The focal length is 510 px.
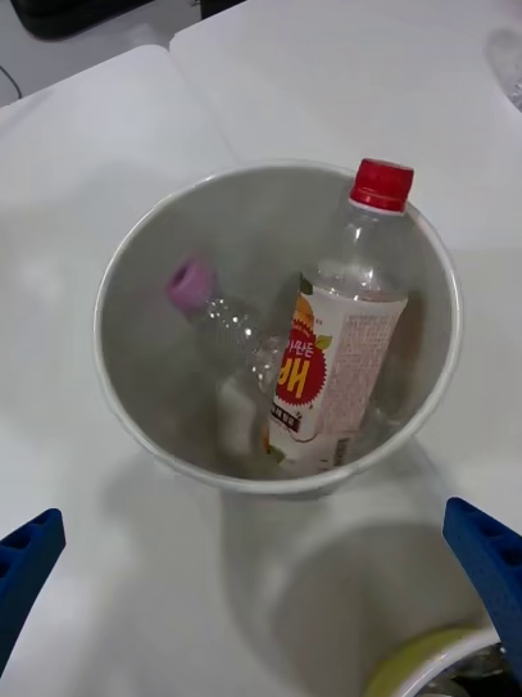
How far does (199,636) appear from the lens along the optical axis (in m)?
0.42

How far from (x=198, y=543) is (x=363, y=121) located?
1.729ft

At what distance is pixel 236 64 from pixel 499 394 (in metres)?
0.55

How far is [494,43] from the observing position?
26.20 inches

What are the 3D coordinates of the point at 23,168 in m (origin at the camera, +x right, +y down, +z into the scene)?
(-0.310, -0.234, 0.661)

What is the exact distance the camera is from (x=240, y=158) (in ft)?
2.07

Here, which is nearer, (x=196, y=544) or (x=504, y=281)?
(x=196, y=544)

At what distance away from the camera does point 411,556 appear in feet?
1.40

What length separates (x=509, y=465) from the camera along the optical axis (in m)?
0.45

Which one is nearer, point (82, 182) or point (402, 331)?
point (402, 331)

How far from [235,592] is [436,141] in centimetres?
54.2

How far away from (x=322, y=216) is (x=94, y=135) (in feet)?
1.51

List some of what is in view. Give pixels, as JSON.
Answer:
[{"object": "clear pink-capped bottle", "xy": [222, 325]}]

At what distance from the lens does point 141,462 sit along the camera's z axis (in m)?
0.48

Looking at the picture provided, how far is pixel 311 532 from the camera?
1.451 ft

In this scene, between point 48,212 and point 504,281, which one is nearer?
point 504,281

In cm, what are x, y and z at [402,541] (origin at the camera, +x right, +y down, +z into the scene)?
(12.3, 16.7, 43.1)

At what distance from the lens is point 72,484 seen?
481 mm
